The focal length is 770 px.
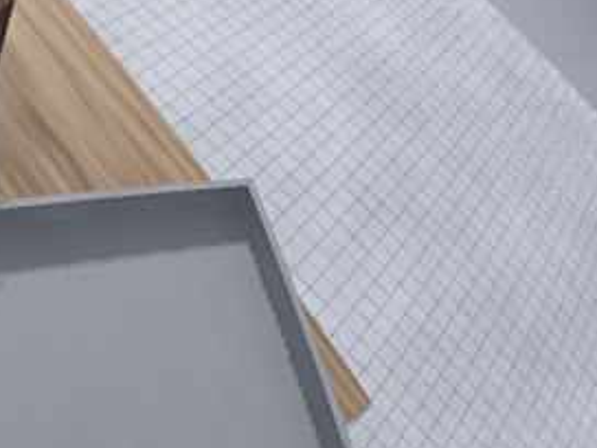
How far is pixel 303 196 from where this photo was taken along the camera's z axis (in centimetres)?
32.9

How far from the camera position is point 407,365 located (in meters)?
0.31

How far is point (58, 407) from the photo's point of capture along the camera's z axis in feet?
0.74

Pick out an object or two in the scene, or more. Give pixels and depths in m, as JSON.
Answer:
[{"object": "tray", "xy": [71, 442], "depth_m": 0.223}]

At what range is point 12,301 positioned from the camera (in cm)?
23.7

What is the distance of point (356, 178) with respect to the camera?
351 millimetres
